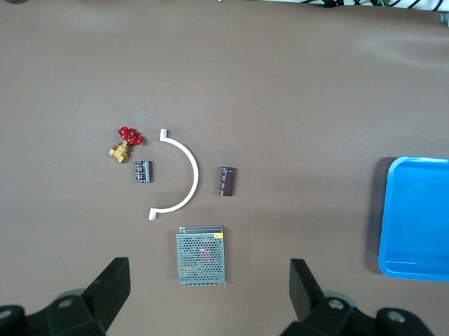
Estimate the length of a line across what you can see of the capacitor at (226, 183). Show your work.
True size ≈ 6.1 cm
Endpoints: (225, 196), (228, 167)
Size in the image = √((228 - 225)² + (196 - 167)²) = 29 px
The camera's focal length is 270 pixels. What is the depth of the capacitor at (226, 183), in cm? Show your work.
Depth = focal length · true size / size in the image = 270 · 6.1 / 29 = 56.8 cm
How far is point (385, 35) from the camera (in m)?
0.58
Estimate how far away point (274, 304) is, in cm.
61.8
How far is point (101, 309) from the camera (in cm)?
11.8
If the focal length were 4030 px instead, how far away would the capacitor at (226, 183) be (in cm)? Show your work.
Depth = focal length · true size / size in the image = 4030 · 6.1 / 29 = 847.7 cm
